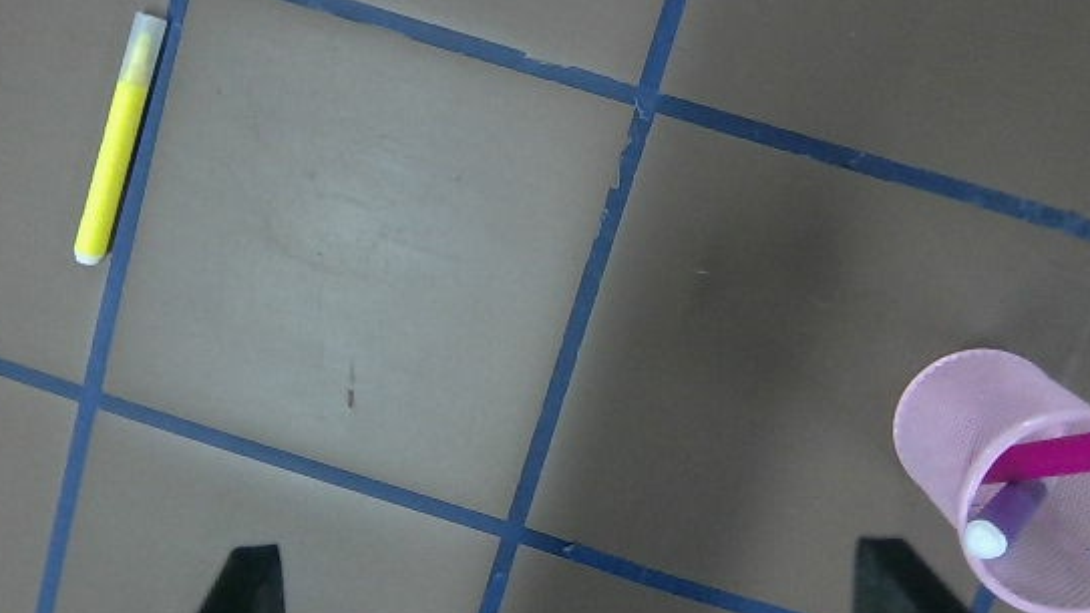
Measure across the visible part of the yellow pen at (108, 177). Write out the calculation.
Physical size ≈ 13.4 cm
Opposite edges: (86, 265), (151, 16)
Size in the image = √((151 − 86)² + (265 − 16)²) = 257 px
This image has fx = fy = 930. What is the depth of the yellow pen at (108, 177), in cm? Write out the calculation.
Depth = focal length × physical size ÷ size in the image = 930 × 13.4 ÷ 257 = 48.5 cm
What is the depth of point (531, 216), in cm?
47.3
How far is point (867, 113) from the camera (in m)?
0.449
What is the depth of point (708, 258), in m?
0.467
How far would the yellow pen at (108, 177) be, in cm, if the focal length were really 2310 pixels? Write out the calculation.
Depth = focal length × physical size ÷ size in the image = 2310 × 13.4 ÷ 257 = 120.4 cm
